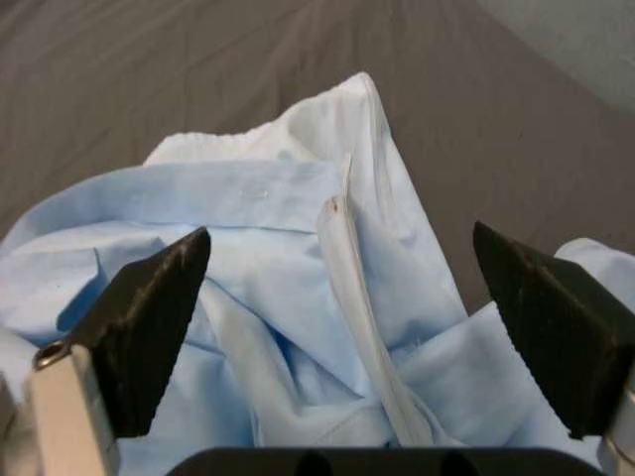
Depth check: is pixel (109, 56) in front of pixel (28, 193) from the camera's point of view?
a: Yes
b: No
b
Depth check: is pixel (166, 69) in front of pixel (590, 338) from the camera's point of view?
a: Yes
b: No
b
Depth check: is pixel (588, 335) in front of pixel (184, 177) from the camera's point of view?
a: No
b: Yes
b
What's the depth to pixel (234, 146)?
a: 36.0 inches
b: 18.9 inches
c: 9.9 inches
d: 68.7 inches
c
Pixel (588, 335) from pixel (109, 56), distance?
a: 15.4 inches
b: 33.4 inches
a
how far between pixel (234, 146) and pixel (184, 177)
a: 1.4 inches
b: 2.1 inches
b
